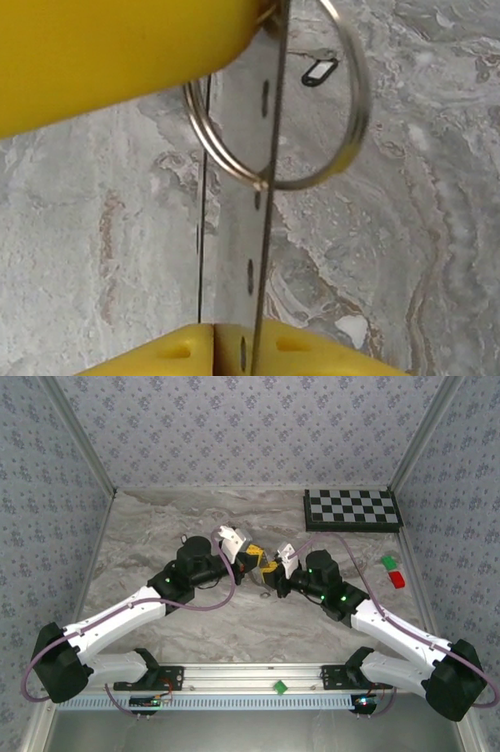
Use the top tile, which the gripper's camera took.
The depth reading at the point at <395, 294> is 0.337 metres.
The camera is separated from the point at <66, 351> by 0.340 metres.
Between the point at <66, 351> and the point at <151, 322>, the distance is 0.059 metres.
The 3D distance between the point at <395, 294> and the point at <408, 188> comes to 0.092 metres.
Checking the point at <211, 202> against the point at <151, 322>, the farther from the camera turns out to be the point at <211, 202>.
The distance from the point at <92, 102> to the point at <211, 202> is 0.363 metres.
